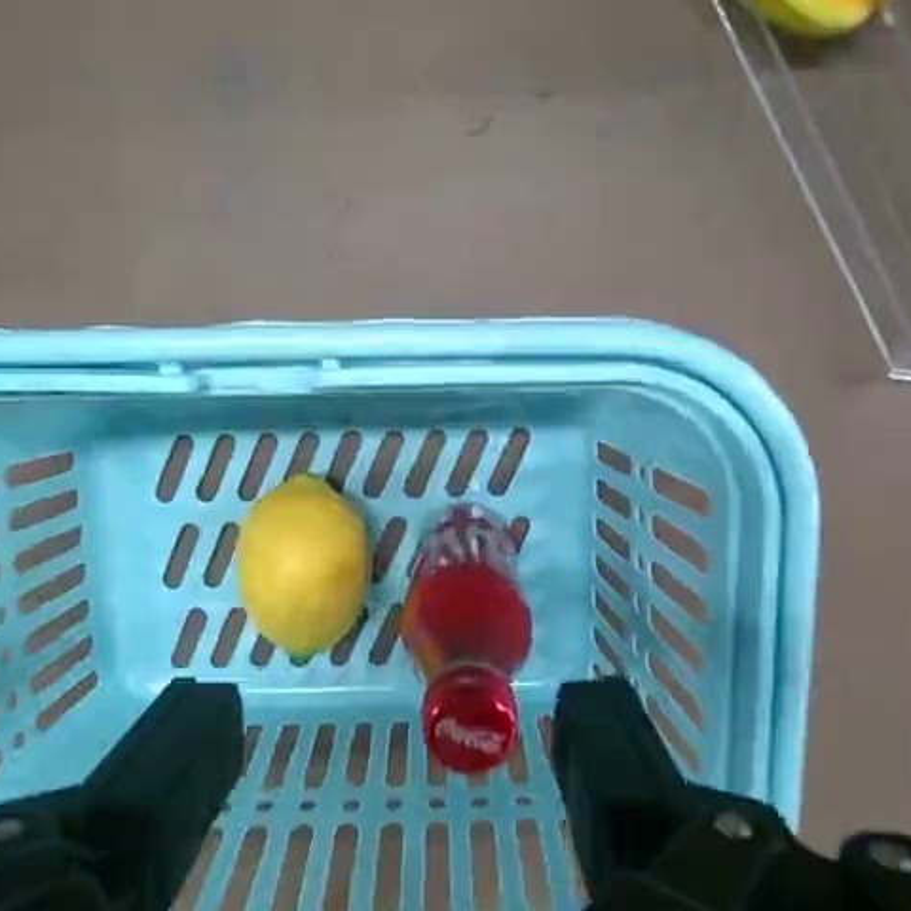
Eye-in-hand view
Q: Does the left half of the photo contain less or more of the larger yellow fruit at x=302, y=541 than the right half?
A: More
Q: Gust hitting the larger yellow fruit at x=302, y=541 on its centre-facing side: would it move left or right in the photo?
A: Left
